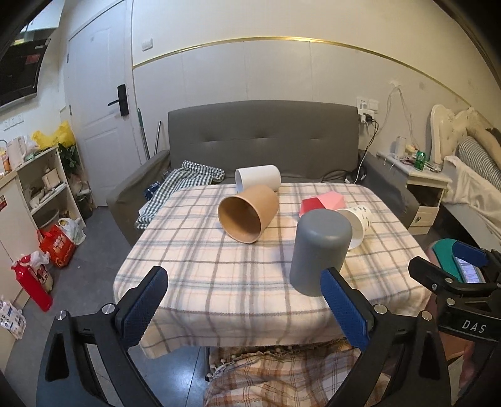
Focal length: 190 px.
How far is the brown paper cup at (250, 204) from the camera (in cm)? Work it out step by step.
Actual span ≈ 11.2 cm
Edge pixels: (229, 234), (264, 185)
Apparent span = √((264 - 229)² + (234 - 185)²) = 60 px
Depth = focal length · actual span / apparent span = 190 · 11.2 / 60 = 35.5 cm
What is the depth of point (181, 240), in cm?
35.2
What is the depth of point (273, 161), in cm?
105.1
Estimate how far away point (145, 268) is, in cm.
28.9
